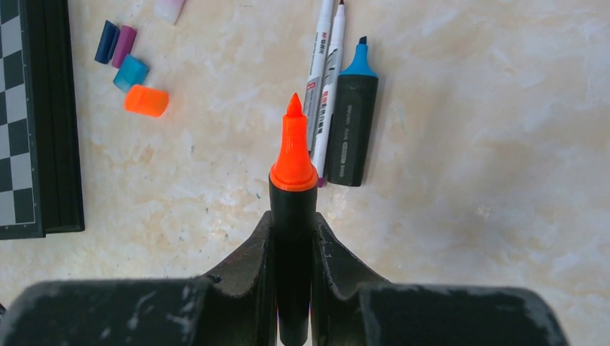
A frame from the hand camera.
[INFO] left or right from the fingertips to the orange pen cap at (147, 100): left
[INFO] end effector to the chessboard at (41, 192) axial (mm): 104
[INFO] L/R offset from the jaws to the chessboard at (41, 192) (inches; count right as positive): -10.2
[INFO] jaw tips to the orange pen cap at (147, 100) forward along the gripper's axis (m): 0.145
